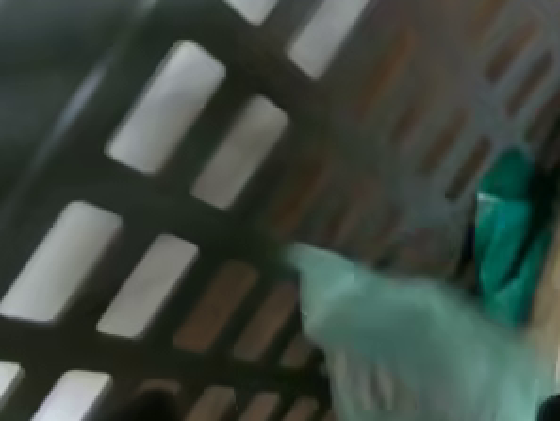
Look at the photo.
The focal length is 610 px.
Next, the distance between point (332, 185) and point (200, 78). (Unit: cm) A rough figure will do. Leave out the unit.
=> 5
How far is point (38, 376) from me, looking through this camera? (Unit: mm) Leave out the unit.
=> 137
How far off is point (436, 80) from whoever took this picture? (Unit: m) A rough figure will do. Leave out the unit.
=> 0.16
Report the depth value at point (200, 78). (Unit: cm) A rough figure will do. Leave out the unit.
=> 12
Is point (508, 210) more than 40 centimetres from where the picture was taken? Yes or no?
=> No.
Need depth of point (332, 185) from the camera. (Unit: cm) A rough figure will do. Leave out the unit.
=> 16
